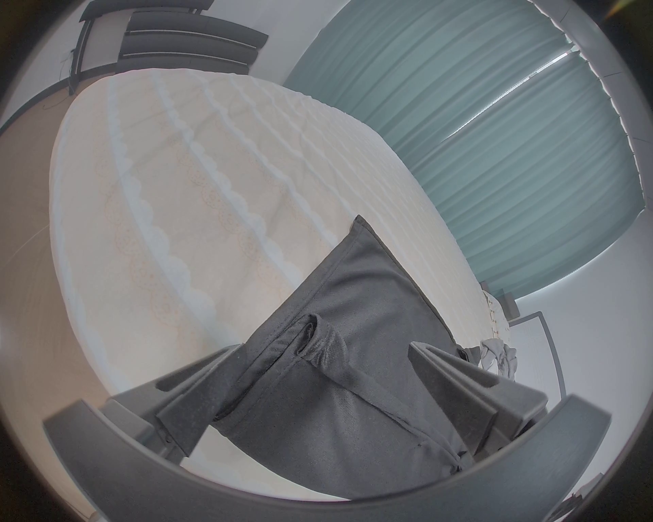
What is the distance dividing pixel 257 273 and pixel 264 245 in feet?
0.092

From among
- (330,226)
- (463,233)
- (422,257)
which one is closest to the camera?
(330,226)

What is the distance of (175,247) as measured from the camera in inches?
4.02

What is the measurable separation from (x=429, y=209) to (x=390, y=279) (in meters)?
0.774

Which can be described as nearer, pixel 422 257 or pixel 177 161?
pixel 177 161

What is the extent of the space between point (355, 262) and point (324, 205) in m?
0.090

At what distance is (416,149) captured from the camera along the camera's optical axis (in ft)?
3.876

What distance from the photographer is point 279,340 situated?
4.82 inches

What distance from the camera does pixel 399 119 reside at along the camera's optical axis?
1.128m

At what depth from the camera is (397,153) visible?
4.187ft

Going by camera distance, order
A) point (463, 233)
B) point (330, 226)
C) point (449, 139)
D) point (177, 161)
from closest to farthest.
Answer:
point (177, 161) → point (330, 226) → point (449, 139) → point (463, 233)

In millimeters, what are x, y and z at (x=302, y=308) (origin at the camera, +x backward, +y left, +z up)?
(-147, 19, -40)

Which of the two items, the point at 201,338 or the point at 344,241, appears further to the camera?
the point at 344,241

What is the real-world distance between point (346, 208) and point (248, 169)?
152 mm

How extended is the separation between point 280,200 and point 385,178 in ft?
1.470

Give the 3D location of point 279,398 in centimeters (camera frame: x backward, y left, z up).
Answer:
(-9.8, 3.0, -9.2)

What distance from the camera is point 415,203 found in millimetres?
627

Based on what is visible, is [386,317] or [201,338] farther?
[386,317]

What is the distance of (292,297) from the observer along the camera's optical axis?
0.486 ft

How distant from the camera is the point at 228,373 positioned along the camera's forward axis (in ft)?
0.237

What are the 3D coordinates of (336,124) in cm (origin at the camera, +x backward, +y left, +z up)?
(-49.1, -3.9, 45.1)

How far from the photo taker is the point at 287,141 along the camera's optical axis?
264 millimetres

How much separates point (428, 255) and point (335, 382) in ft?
1.425
